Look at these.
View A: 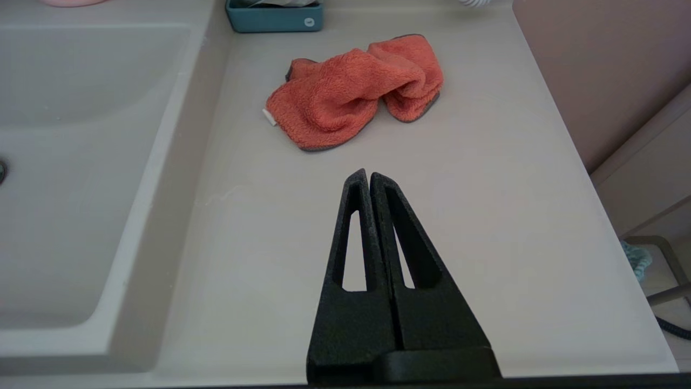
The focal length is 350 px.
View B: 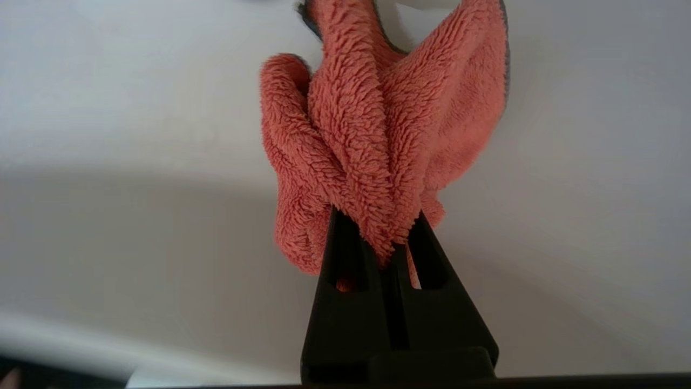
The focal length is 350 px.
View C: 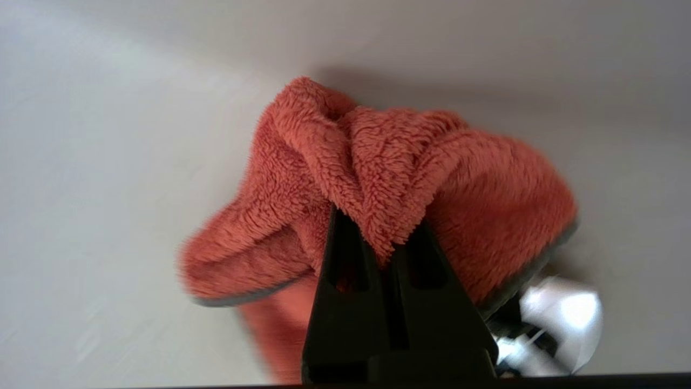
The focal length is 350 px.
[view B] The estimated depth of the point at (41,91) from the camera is 23cm.
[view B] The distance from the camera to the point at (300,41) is 20cm.
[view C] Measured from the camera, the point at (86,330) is 18cm away.
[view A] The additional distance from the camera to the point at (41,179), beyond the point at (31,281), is 8cm.
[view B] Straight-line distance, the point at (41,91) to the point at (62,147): 4cm.
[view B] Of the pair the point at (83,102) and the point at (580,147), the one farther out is the point at (83,102).
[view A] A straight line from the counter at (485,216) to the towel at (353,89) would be 17cm long.
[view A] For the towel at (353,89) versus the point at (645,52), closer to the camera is the towel at (353,89).
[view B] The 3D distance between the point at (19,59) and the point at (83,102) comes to 4cm.
